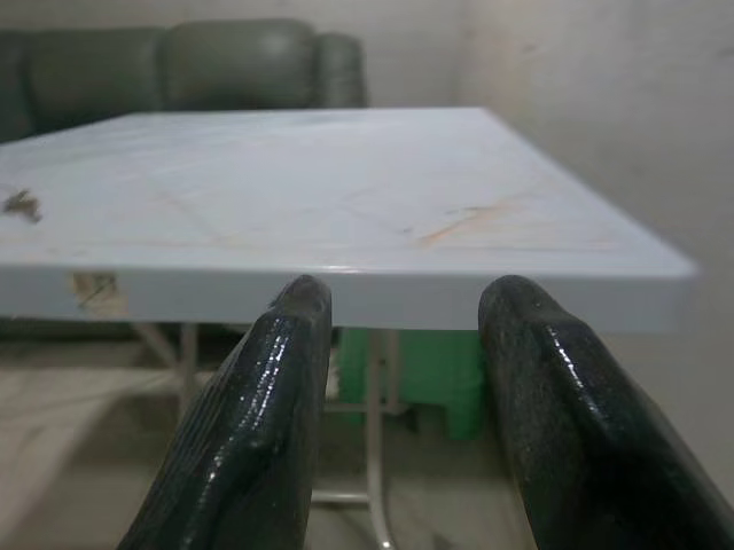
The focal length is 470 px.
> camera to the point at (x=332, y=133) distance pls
73.8cm.
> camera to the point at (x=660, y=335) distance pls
27.3cm.
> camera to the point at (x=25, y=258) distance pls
30.0cm.
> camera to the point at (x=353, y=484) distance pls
98.2cm.
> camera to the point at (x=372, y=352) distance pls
79.6cm.
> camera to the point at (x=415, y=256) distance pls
28.8cm.
